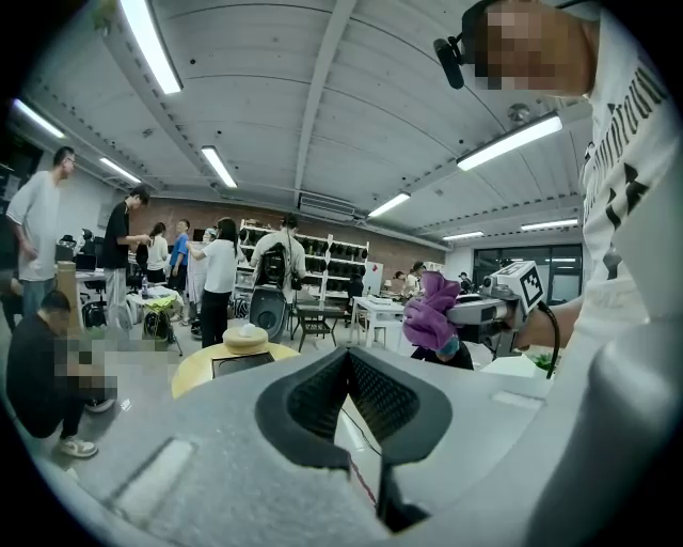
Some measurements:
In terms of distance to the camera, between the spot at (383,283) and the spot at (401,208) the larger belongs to the spot at (383,283).
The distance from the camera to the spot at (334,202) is 12.7 feet.
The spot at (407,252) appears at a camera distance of 18.5 feet.
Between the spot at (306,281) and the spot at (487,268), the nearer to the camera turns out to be the spot at (306,281).
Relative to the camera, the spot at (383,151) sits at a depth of 6.7 feet.
